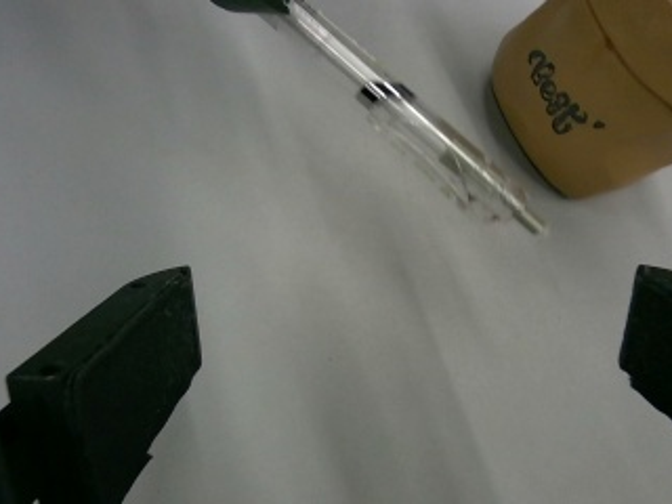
Question: depth of the cup at 618,95
Use inches. No need to be exact.
Answer: 5 inches

Question: Tell me which of the point at 177,282 and the point at 179,259 sits nearer to the lens.
Answer: The point at 177,282

Question: Check whether the distance from the camera to the point at 349,108 is below 9 inches.
Answer: Yes

Question: How far is the point at 349,108 away from the cup at 618,95? Use inches. No need to be exact.
Answer: 4 inches

Question: What is the depth value of the point at 633,76? Use inches. No need to be exact.
Answer: 5 inches

